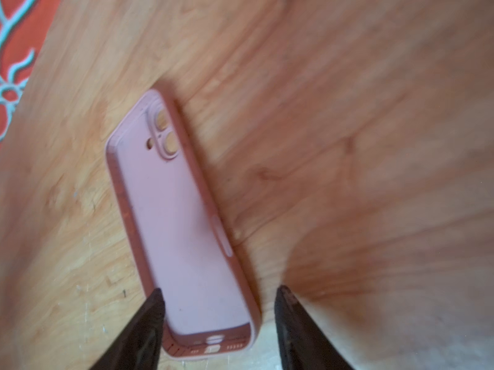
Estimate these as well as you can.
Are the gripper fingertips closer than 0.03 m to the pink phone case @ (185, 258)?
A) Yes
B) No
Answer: B
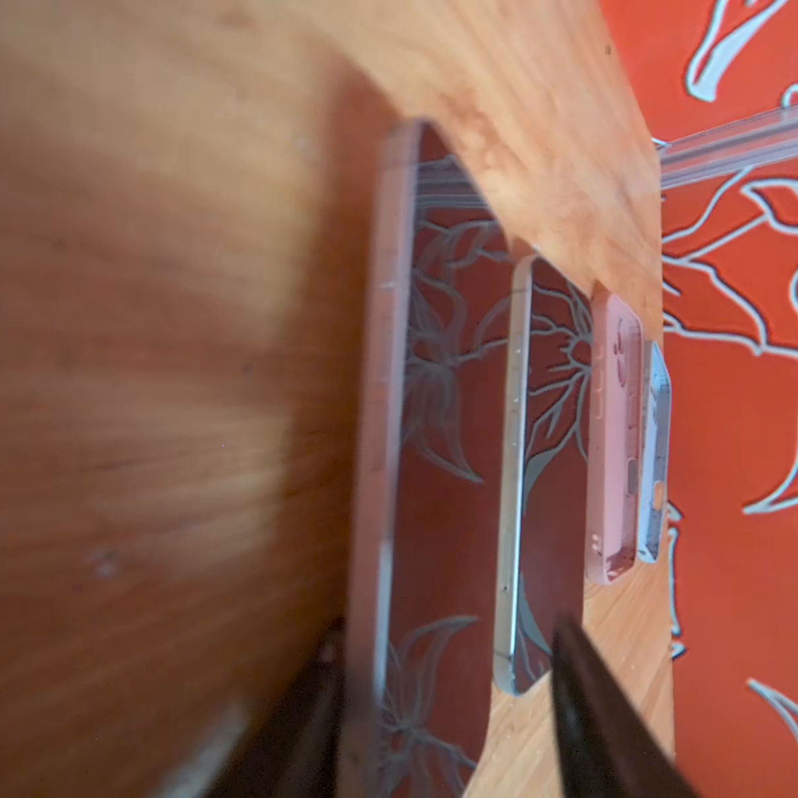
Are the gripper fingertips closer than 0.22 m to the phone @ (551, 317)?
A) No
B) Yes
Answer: B
